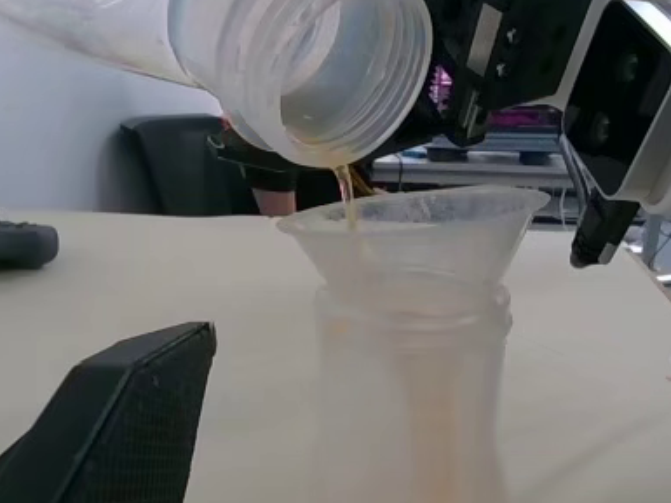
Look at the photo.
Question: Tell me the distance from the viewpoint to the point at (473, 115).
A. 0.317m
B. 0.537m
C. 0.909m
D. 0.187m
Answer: D

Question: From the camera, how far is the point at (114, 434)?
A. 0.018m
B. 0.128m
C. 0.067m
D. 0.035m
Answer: C

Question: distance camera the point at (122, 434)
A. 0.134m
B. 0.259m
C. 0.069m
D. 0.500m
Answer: C

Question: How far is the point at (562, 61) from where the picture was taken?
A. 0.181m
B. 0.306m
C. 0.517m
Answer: A

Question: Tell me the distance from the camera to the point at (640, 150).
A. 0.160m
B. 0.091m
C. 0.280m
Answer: A

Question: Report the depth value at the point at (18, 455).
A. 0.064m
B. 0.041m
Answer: A

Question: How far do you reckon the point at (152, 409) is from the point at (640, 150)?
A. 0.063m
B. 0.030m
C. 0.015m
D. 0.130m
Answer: D

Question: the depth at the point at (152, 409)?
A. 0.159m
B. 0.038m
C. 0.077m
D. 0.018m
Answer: C

